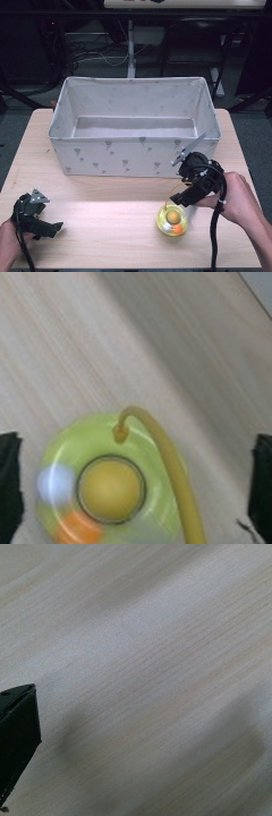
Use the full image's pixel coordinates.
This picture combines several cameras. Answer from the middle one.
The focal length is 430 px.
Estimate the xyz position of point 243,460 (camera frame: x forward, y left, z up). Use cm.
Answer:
(28.8, -7.0, -3.5)

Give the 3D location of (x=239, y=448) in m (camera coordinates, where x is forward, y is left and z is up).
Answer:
(0.290, -0.068, -0.027)

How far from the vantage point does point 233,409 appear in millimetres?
295

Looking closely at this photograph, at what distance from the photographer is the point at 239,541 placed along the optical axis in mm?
279

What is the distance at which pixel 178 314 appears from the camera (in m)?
0.305

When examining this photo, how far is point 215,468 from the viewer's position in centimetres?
28.7

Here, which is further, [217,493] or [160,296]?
[160,296]

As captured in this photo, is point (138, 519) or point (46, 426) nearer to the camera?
point (138, 519)

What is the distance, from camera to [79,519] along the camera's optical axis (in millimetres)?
238

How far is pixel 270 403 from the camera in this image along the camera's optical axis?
0.297m

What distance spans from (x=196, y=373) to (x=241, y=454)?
0.203ft

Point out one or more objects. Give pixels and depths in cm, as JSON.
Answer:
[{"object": "yellow toy", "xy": [109, 491], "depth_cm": 24.0}]

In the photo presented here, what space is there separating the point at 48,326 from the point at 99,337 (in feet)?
0.121

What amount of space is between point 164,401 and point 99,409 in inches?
1.74

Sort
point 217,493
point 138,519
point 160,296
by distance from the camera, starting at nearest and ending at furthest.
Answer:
point 138,519
point 217,493
point 160,296

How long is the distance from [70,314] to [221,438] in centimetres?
13.5

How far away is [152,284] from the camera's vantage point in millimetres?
308

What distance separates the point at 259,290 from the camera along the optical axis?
296 millimetres
